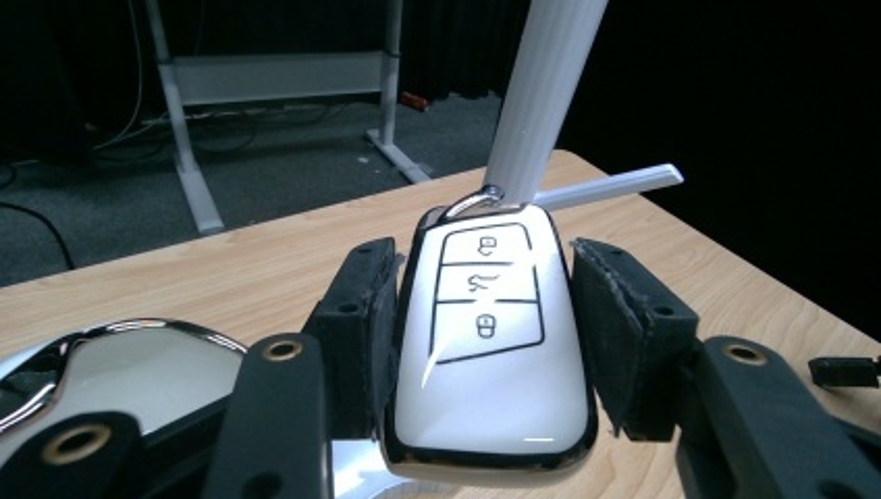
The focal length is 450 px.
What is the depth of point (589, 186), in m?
0.153
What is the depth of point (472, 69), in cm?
251.0
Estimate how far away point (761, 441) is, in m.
0.051
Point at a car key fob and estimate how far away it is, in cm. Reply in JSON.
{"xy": [491, 421], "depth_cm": 8.0}
